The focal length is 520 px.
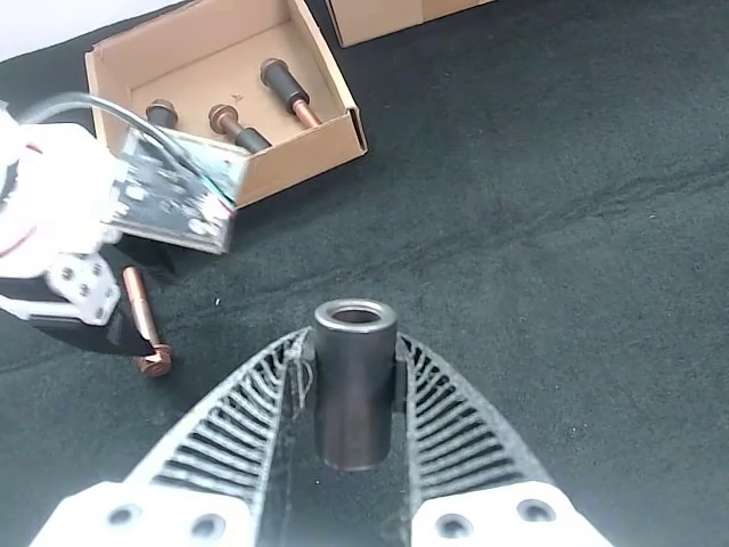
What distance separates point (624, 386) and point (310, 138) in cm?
20.9

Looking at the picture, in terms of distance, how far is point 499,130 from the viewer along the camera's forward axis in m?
0.33

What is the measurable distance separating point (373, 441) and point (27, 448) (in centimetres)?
27.4

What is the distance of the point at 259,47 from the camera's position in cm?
39.4

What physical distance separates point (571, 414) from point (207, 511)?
0.678 feet

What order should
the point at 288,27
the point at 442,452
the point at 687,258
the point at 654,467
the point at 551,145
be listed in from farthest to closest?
the point at 288,27 > the point at 551,145 > the point at 687,258 > the point at 654,467 > the point at 442,452

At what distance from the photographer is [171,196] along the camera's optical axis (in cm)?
20.1

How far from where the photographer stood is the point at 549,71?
1.115ft

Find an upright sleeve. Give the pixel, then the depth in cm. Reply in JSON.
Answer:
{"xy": [354, 393], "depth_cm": 12.1}

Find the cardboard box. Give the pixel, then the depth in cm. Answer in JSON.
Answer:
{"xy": [302, 160], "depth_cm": 31.6}

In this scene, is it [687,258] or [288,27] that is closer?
[687,258]

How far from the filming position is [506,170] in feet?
1.02

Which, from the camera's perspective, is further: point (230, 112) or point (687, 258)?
point (230, 112)

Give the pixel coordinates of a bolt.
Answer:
(140, 313)

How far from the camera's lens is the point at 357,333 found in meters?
0.12

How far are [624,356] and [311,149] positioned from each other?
0.20 metres

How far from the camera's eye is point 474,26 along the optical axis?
1.225 feet

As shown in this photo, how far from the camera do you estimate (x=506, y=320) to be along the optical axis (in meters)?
0.27

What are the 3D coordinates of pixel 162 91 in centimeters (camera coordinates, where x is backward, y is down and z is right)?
(-39.3, -13.2, -15.0)

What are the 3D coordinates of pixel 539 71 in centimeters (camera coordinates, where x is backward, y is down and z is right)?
(-34.2, -12.8, 11.7)
